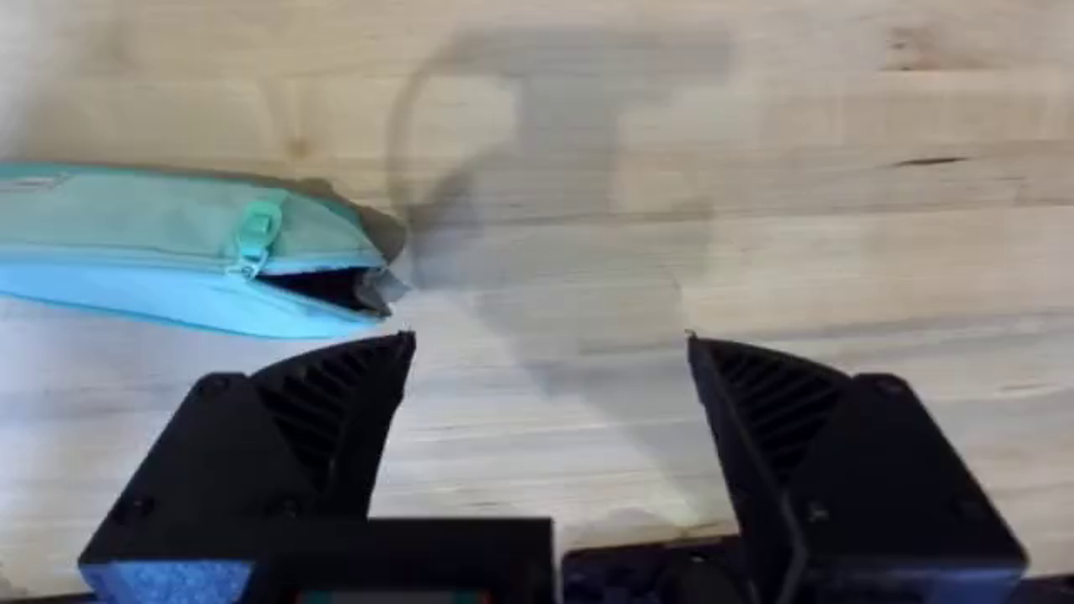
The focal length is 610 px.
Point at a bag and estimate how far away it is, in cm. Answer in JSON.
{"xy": [225, 254], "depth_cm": 28.6}
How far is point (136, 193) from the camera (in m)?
0.309
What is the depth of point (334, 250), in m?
0.304
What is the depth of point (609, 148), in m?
0.385
